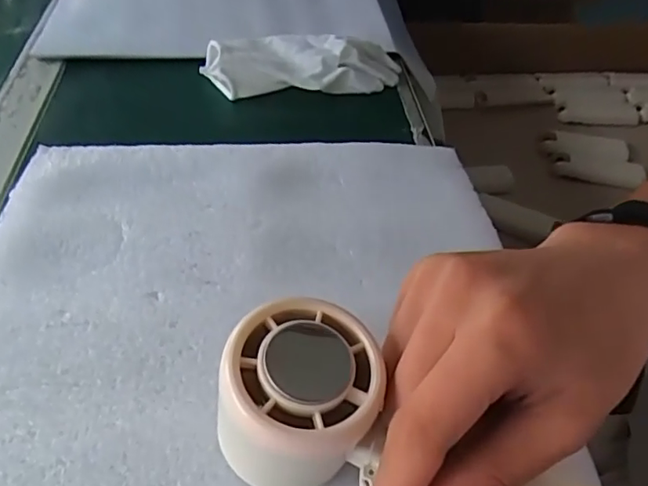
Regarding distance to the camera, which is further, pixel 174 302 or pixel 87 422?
pixel 174 302

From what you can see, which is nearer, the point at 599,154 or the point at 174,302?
the point at 174,302

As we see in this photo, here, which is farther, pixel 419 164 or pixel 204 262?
pixel 419 164

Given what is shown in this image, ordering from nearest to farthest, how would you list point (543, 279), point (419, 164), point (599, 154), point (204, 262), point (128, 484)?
1. point (543, 279)
2. point (128, 484)
3. point (204, 262)
4. point (419, 164)
5. point (599, 154)

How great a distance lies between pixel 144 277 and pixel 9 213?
0.10 metres

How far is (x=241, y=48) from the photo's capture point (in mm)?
448

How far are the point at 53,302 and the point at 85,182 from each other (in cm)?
9.5

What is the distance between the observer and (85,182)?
33.1cm

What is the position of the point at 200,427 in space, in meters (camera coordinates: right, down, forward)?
(-0.049, 0.073, 0.220)

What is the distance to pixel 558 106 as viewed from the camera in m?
0.76

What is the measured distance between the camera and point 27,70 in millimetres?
466

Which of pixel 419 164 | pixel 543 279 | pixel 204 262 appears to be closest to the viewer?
pixel 543 279

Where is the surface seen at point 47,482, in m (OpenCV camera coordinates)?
(-0.102, 0.088, 0.204)

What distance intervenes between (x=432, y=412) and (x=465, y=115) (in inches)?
26.71

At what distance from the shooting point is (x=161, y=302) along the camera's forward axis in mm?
267

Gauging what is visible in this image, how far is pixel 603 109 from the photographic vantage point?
767mm

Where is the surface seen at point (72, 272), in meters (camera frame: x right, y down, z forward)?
(-0.128, 0.015, 0.281)

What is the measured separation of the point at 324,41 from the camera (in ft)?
1.55

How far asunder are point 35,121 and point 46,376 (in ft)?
0.84

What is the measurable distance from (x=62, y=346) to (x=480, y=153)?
725 mm

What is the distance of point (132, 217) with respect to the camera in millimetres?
311

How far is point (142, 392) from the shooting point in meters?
0.23

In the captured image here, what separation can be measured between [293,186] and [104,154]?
123 millimetres
